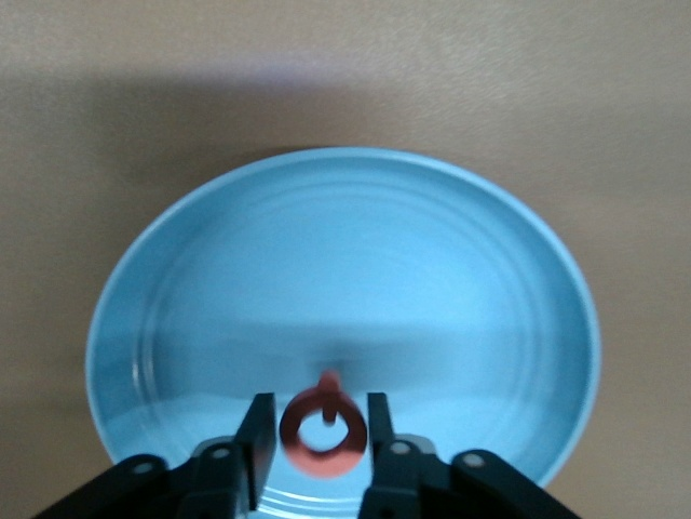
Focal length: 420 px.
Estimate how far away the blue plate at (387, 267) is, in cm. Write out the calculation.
Actual span: about 17.7 cm
Edge pixels: (100, 298), (596, 323)
Span in pixels = sqrt((596 - 100)^2 + (323 - 298)^2) = 497 px
Depth = focal length * actual span / span in pixels = 420 * 17.7 / 497 = 15.0 cm
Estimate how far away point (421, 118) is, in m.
0.150
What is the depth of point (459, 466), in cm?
10.7
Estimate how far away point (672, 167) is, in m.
0.161
